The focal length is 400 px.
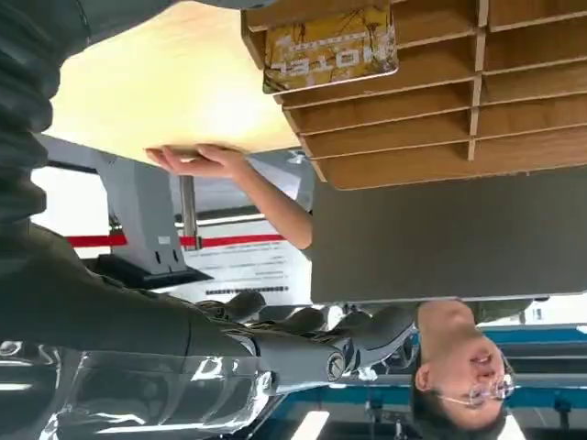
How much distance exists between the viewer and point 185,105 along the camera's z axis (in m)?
0.476

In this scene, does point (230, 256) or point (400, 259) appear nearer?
point (400, 259)

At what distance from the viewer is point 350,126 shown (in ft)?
0.766

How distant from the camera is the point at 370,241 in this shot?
0.366m

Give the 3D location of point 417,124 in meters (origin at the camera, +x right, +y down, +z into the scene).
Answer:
(0.077, -0.059, 0.242)

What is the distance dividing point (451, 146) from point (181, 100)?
1.045 feet

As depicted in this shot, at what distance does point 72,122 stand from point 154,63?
0.201 metres

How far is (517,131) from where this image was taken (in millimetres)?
225

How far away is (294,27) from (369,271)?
0.775 feet

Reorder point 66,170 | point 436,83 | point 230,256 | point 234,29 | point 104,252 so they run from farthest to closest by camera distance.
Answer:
point 230,256
point 66,170
point 104,252
point 234,29
point 436,83

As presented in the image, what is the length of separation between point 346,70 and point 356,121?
8.2 cm

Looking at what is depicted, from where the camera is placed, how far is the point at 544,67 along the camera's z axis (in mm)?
200

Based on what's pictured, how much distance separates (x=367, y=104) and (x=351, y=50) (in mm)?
77

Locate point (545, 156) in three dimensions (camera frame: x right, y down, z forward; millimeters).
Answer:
(161, -41, 244)

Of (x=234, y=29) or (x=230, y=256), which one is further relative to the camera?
(x=230, y=256)

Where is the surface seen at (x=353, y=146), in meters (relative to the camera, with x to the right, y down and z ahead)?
(0.039, -0.047, 0.254)

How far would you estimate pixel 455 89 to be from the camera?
216mm

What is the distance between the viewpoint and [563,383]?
3.483 metres

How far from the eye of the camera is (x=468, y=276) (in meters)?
0.329

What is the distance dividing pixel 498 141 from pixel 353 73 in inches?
5.87

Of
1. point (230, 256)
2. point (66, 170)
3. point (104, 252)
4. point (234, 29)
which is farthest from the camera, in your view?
point (230, 256)

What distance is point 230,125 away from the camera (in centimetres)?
56.2

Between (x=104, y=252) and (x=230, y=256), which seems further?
(x=230, y=256)
